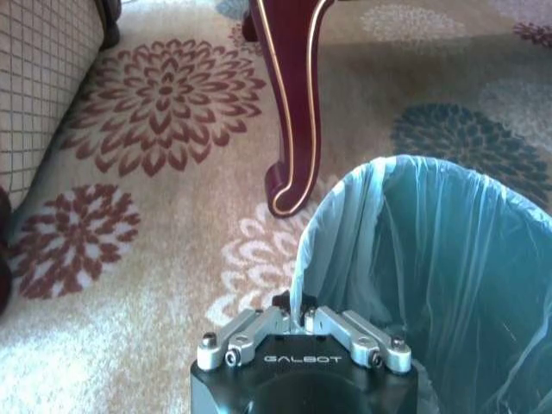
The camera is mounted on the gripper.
Camera distance of the spot at (306, 47)?
41.0 centimetres
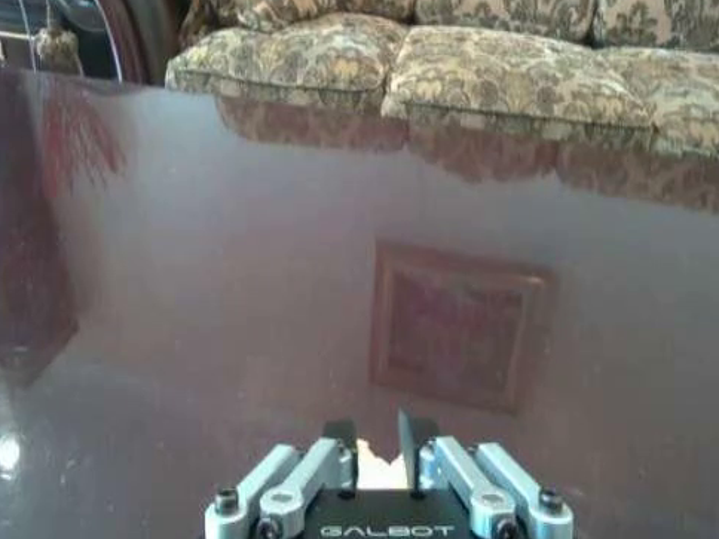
Camera distance of the spot at (92, 9)?
115.7 centimetres
